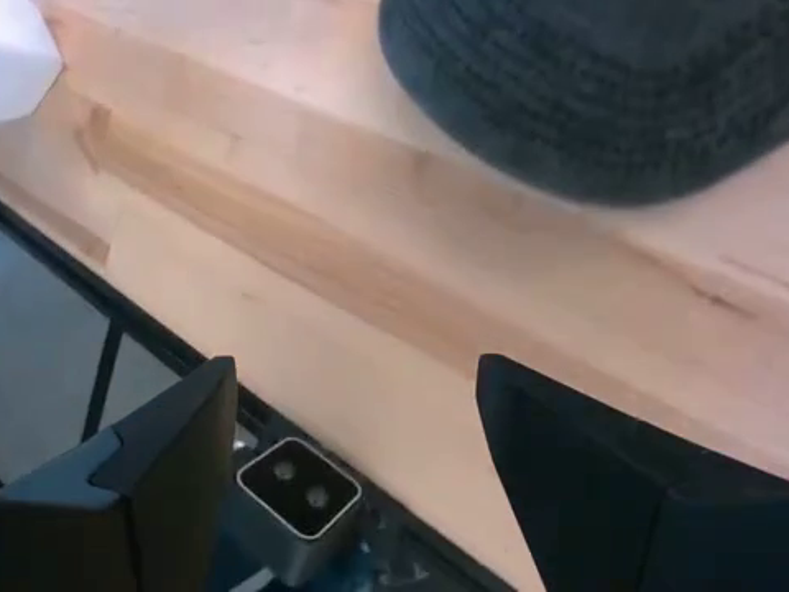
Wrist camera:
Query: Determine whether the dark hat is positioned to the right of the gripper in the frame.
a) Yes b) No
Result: a) Yes
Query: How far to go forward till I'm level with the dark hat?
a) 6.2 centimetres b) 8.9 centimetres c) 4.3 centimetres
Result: a) 6.2 centimetres
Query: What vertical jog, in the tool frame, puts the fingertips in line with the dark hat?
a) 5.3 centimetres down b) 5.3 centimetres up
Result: b) 5.3 centimetres up
